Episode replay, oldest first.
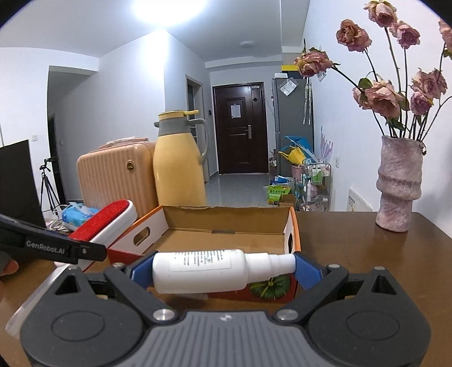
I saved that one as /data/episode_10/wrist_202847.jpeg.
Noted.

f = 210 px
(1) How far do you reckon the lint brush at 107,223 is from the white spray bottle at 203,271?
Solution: 161 mm.
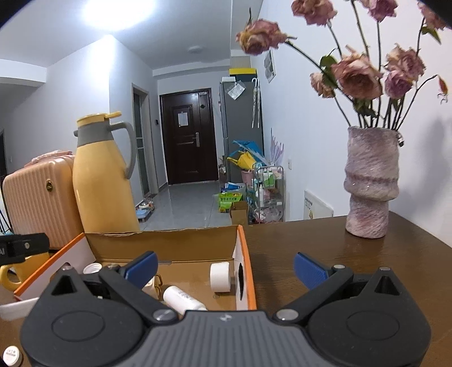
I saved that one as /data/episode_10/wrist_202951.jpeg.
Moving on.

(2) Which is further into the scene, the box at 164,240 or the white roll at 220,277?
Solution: The box.
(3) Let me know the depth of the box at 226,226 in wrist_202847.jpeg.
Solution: 510 mm.
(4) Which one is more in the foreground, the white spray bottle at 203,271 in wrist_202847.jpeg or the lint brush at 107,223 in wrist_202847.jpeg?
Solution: The white spray bottle.
